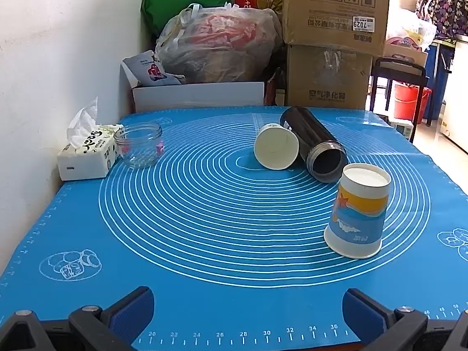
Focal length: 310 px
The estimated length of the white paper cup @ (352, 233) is 3.9 inches.
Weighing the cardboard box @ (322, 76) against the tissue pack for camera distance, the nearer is the tissue pack.
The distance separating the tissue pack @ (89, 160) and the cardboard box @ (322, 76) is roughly 25.1 inches.
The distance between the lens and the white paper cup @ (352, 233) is 11.9 inches.
